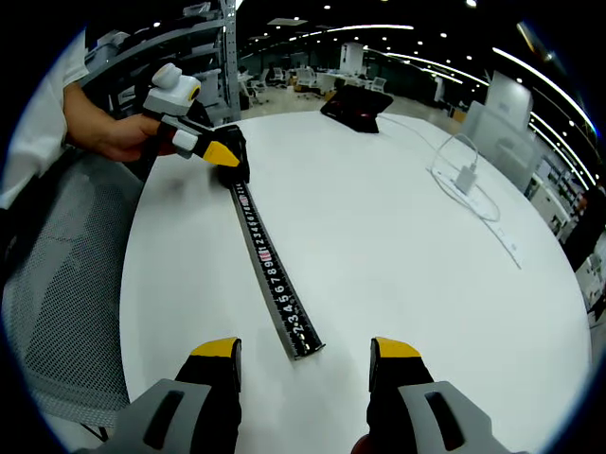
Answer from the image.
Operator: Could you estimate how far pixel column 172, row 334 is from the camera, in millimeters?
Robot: about 144 mm
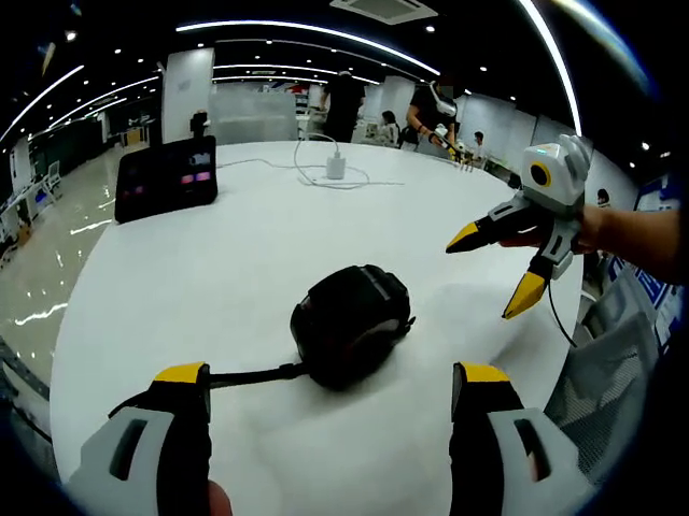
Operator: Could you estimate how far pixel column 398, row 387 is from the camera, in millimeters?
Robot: about 167 mm
